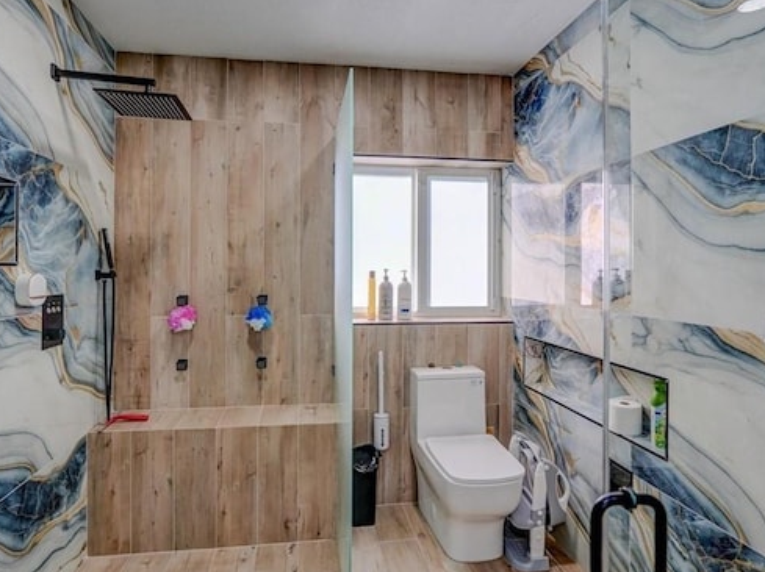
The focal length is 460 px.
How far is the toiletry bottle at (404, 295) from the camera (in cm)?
278.1
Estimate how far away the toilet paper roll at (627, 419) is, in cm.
151.5
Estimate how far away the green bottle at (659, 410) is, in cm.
143.8
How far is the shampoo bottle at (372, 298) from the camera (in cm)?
279.9
